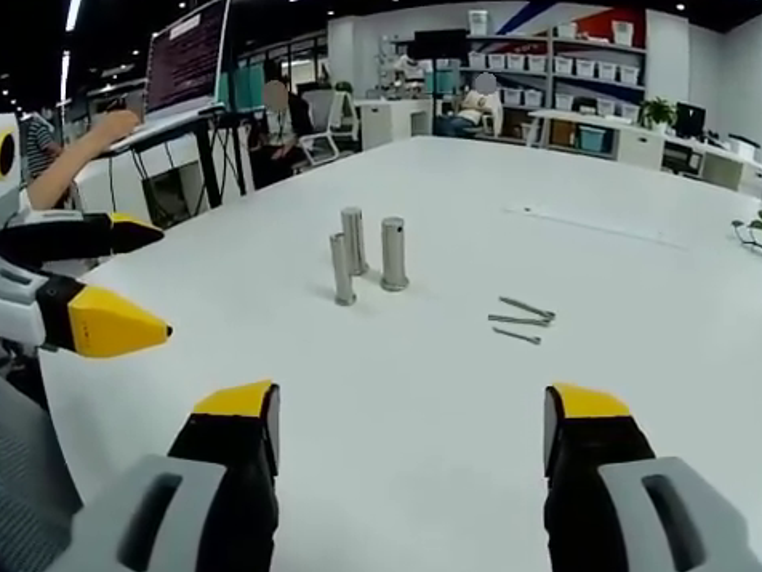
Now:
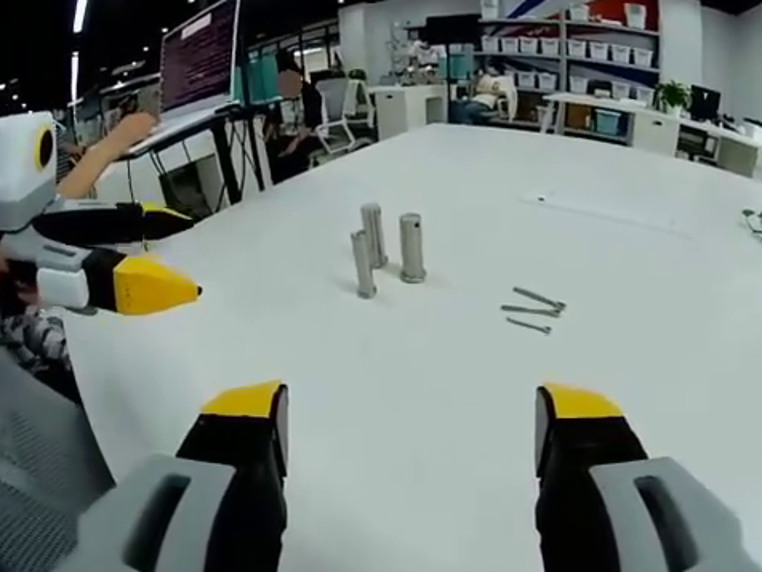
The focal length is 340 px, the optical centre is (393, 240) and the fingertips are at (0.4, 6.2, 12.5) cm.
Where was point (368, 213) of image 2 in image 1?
[349, 218]
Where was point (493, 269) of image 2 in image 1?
[480, 278]
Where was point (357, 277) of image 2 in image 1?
[336, 284]
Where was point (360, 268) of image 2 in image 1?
[339, 274]
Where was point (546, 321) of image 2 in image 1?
[536, 331]
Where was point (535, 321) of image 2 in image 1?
[524, 331]
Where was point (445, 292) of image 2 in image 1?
[430, 301]
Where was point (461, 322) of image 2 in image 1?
[447, 332]
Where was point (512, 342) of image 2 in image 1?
[500, 352]
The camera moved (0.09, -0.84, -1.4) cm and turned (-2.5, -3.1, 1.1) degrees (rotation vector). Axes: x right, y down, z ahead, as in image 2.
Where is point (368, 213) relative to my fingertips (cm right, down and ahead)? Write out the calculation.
In image 1: (349, 218)
Lens distortion: small
With the camera's turn undone = (349, 218) rotated by (2.5, 3.1, -1.1) degrees = (367, 204)
Parallax in y = 204 - 213 = -9 px, too small to triangulate
Depth ~ 33.2 cm
Right of the camera = (x - centre x) * depth / focal length = (368 - 393) * 33.2 / 340 = -2.4 cm
Down from the camera = (y - centre y) * depth / focal length = (213 - 240) * 33.2 / 340 = -2.6 cm
From the fingertips = (right, down, depth) - fingertips = (-2.4, -2.6, 33.2) - (0.4, 6.2, 12.5) = (-2.8, -8.8, 20.7) cm
Is that point where the fingertips would close? no
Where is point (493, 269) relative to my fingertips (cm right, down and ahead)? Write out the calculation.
In image 1: (480, 278)
Lens distortion: small
With the camera's turn undone = (480, 278) rotated by (2.5, 3.1, -1.1) degrees = (500, 262)
Parallax in x = 500 - 493 = 7 px, too small to triangulate
Depth ~ 33.4 cm
Right of the camera ~ 10.2 cm
Down from the camera ~ 3.0 cm
From the fingertips = (right, down, depth) - fingertips = (10.2, 3.0, 33.4) - (0.4, 6.2, 12.5) = (9.8, -3.2, 20.9) cm
Is that point where the fingertips would close? no
